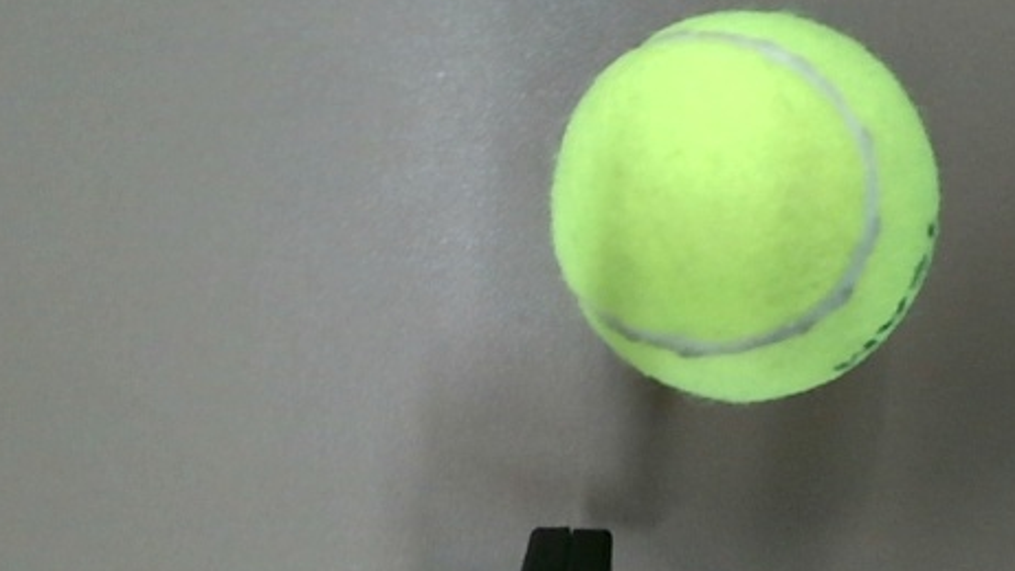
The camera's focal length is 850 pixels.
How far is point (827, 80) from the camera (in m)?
0.131
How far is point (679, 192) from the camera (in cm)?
13.1
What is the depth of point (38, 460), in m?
0.188
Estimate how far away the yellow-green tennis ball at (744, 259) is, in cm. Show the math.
Physical span ≈ 6.4 cm
Edges: (744, 12), (744, 400)
Span in the image = 400 − 12 = 388 px
Depth = focal length × physical span / span in the image = 850 × 6.4 / 388 = 14.0 cm
